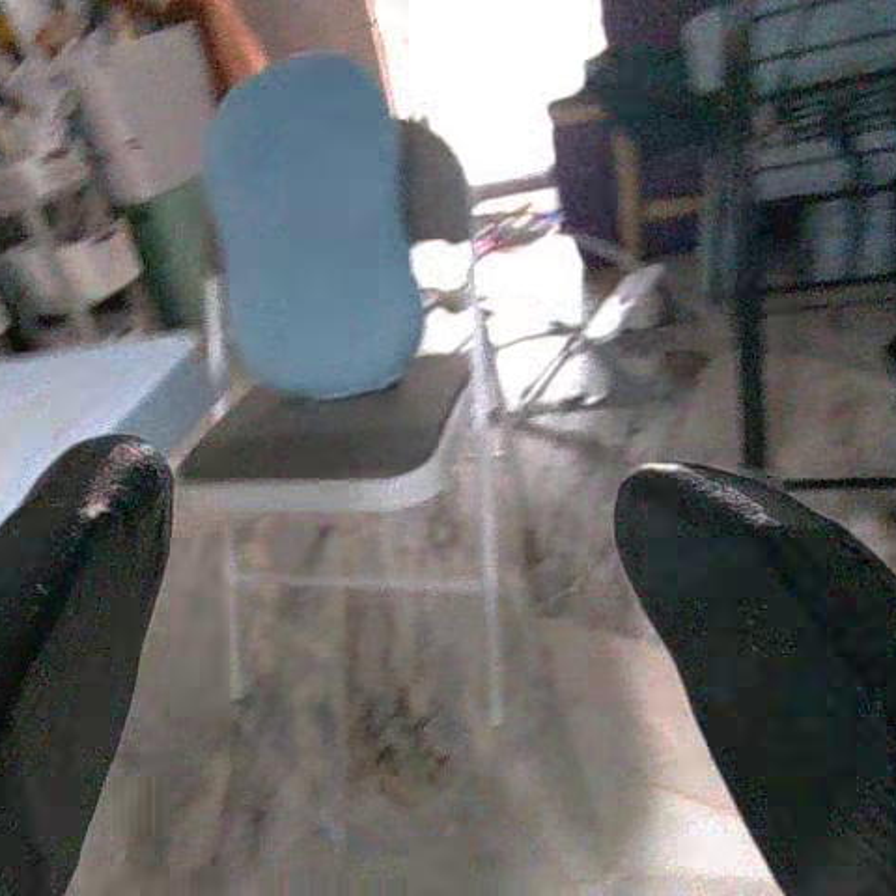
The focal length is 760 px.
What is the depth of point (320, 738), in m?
1.025
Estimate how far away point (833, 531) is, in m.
0.074
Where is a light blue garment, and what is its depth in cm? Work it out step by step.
Location: (301, 154)
Endpoints: (222, 240), (399, 215)
Apparent size = √((399 - 222)² + (240 - 215)²) = 179 px
Physical size ≈ 25.1 cm
Distance = focal length × physical size / apparent size = 760 × 25.1 / 179 = 106.6 cm
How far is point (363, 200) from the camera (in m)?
0.969
